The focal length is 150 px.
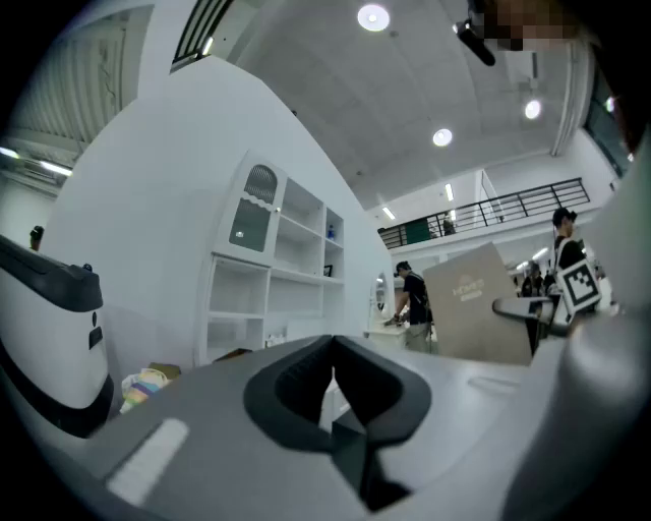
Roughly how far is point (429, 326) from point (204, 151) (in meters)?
2.64

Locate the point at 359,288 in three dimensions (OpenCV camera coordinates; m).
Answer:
(0.384, 0.362, 1.884)

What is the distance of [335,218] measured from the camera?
144.4 centimetres

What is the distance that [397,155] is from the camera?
4476 millimetres

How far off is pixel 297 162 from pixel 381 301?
90.03 inches

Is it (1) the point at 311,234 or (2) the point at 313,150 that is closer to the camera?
(1) the point at 311,234

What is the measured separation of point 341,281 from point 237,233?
0.88 metres

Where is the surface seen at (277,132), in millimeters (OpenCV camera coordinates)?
(-554, -1359, 1317)

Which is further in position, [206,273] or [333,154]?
[333,154]

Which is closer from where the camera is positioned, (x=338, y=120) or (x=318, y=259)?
(x=318, y=259)

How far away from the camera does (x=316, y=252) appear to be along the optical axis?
117.1 centimetres

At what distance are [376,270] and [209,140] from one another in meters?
2.55

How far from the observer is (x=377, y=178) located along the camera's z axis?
17.879ft

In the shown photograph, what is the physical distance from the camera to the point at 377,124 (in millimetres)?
3574

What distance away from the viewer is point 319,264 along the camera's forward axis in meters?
1.12

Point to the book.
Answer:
(473,306)

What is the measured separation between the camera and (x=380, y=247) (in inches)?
109.94

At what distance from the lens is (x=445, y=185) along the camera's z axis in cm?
444.6
